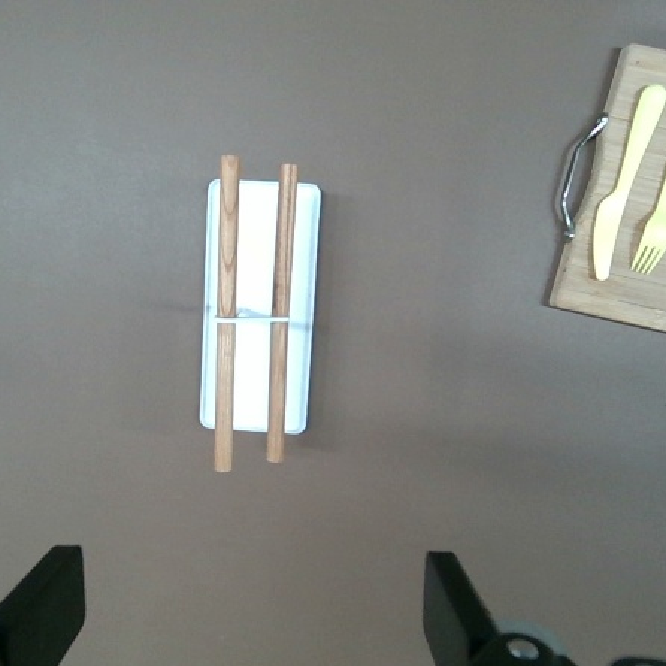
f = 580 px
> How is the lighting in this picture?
The lighting is soft and fairly dim, with only faint shadows.
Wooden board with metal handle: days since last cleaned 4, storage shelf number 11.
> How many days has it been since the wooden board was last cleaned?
4 days
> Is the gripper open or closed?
It is open.
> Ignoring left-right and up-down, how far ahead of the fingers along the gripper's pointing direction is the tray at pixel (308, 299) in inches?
15.7 inches.
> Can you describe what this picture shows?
A robot gripper is above a plain grey-brown surface with two wooden rods resting across a pale tray, and at the right a wooden board with a metal handle holds a yellow knife and fork.
